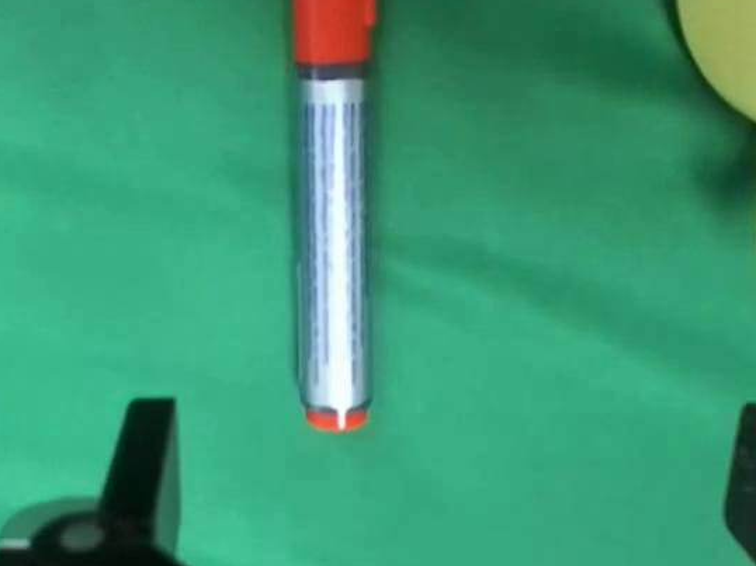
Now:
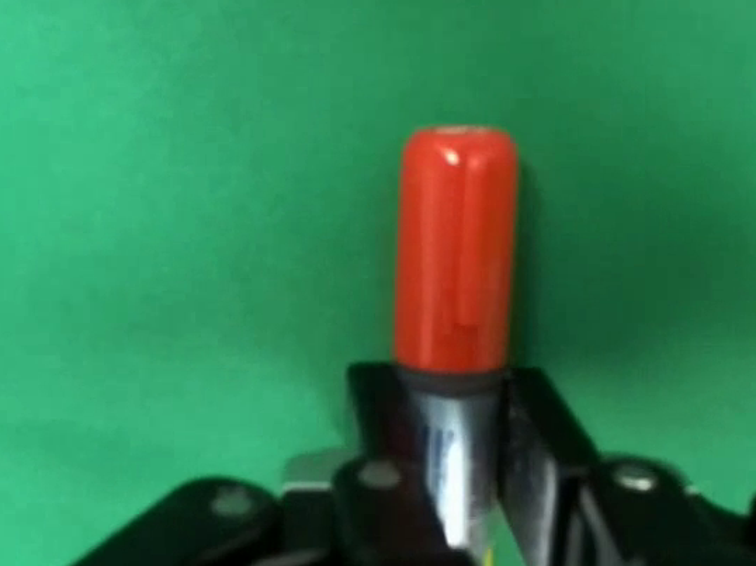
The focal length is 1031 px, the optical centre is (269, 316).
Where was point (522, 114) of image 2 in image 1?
out of view
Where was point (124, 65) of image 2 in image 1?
out of view
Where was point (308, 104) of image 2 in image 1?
out of view
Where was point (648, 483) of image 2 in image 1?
on the gripper
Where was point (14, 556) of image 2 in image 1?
out of view
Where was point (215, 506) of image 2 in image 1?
on the gripper
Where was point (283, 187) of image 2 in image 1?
out of view
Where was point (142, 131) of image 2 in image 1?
out of view
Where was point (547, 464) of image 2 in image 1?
on the gripper
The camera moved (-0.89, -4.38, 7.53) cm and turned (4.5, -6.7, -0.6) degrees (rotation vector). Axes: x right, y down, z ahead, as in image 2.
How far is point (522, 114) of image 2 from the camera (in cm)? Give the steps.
In image 1: out of view, so can't triangulate
Depth ≈ 16.4 cm
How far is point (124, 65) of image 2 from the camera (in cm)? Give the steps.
In image 1: out of view, so can't triangulate
Depth ≈ 16.7 cm
